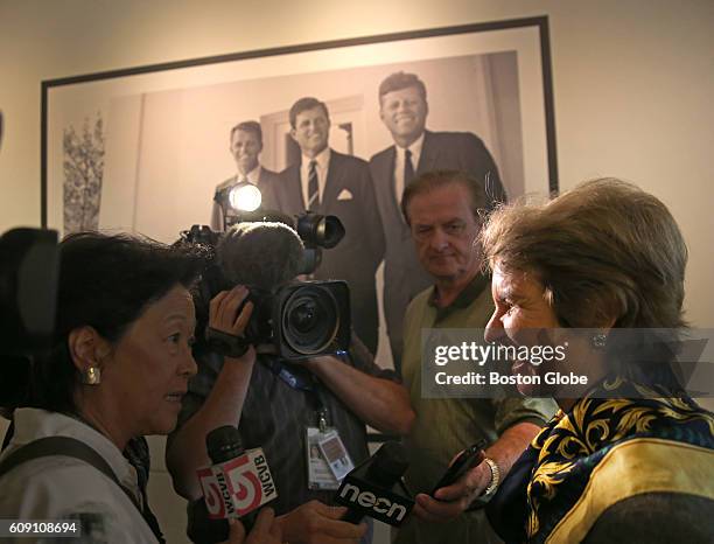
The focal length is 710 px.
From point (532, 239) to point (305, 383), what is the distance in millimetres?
482

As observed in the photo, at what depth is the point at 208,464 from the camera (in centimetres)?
121

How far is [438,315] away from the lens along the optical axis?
1.45 m

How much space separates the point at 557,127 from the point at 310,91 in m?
0.60

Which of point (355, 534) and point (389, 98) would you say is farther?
point (389, 98)

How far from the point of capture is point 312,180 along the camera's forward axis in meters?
1.67

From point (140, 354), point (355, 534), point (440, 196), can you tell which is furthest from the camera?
point (440, 196)

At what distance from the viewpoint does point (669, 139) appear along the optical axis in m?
1.48

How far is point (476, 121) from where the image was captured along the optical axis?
1683mm

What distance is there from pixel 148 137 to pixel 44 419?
87cm

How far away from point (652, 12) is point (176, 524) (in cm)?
142

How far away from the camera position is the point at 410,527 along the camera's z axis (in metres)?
1.30

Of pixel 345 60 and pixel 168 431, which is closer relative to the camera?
pixel 168 431

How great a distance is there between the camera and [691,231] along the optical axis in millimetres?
1424

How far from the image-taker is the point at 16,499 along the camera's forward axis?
35.5 inches

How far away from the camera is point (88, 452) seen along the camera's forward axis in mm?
947

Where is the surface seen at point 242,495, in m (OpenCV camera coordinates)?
(-0.19, 0.38, 1.19)

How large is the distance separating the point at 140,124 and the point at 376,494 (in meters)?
1.02

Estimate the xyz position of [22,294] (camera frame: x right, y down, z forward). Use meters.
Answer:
(-0.32, 0.02, 0.68)

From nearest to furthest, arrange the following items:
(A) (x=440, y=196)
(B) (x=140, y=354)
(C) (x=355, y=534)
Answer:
(B) (x=140, y=354), (C) (x=355, y=534), (A) (x=440, y=196)

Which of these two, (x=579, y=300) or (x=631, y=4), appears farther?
(x=631, y=4)

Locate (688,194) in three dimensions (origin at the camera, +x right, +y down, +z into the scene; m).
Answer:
(0.67, -0.16, 1.44)

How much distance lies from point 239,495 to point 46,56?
105 centimetres
